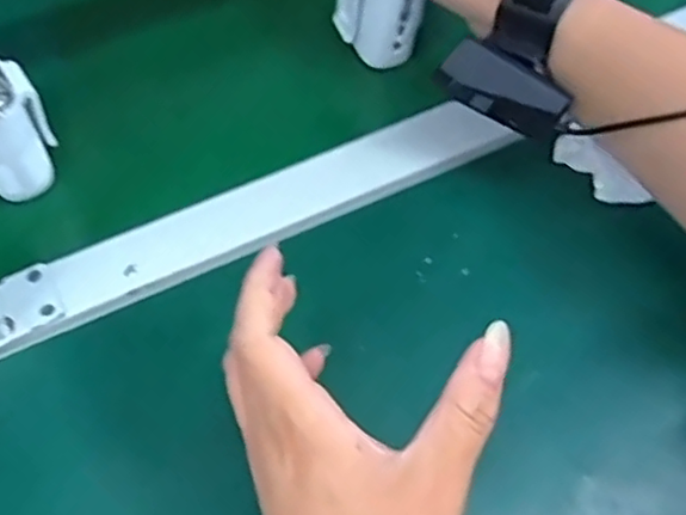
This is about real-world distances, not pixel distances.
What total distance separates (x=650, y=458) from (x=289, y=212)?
0.228 m

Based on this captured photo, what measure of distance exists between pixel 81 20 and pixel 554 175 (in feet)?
1.365

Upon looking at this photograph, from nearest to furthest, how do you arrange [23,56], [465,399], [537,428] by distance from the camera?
[465,399] < [537,428] < [23,56]

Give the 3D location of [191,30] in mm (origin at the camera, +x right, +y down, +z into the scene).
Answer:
(-134, -200, 624)

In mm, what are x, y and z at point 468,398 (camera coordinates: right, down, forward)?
(42, 48, 263)

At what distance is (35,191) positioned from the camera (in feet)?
1.443

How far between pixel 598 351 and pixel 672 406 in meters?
0.042

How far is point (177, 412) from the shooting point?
402 millimetres

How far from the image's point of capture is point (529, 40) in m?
0.409

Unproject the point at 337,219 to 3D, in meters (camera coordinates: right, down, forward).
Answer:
(-0.005, -0.023, 0.430)

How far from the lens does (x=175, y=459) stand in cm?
39.3

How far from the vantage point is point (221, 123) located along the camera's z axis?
0.679 metres

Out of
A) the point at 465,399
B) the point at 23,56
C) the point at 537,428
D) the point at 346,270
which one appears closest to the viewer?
the point at 465,399

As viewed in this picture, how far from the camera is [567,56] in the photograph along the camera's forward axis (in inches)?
16.61

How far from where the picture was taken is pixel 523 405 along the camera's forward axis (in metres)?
0.388

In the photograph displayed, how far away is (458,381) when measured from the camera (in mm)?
266

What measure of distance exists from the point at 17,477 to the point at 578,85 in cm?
36.9

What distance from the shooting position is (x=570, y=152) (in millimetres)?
461

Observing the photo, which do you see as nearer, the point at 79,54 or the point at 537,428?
the point at 537,428

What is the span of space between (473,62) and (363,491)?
247 millimetres

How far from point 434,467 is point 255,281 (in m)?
0.095

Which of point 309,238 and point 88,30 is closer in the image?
point 309,238
